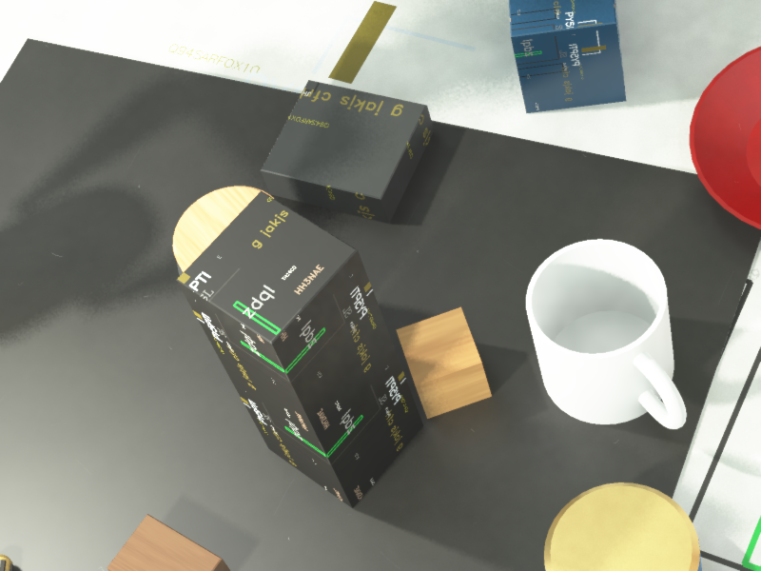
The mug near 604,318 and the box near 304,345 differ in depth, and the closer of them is the box.
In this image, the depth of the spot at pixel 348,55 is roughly 121 centimetres.
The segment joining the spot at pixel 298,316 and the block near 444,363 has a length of 17 centimetres.
